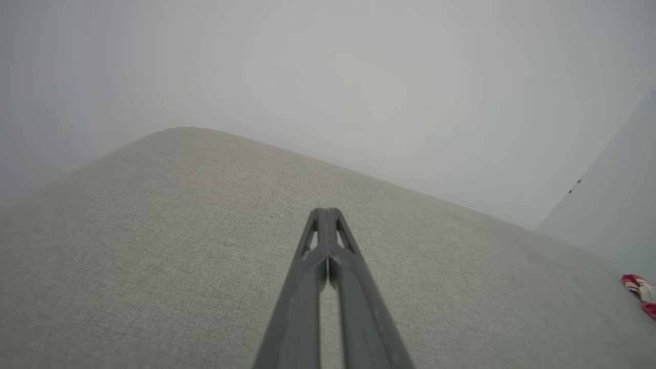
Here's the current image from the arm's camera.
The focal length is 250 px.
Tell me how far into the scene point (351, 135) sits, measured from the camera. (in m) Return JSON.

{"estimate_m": 0.661}

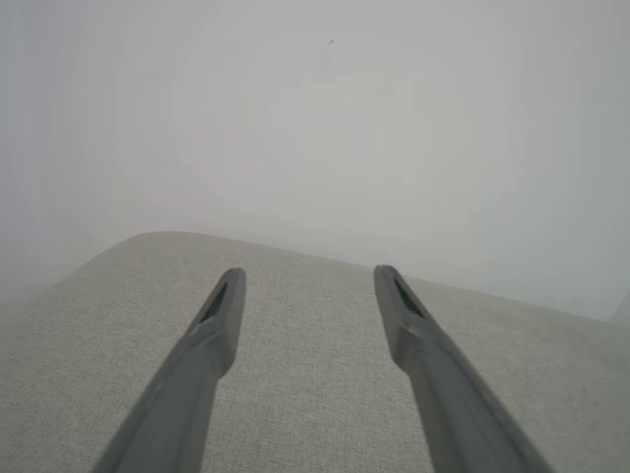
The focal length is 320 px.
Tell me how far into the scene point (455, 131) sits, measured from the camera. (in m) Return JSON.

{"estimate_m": 0.598}

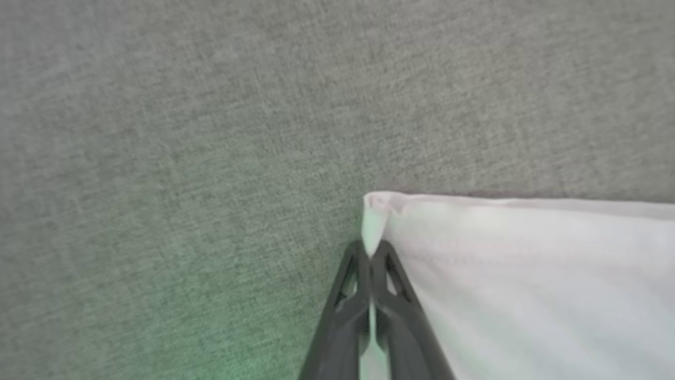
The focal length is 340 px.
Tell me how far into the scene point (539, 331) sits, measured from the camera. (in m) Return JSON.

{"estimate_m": 0.099}

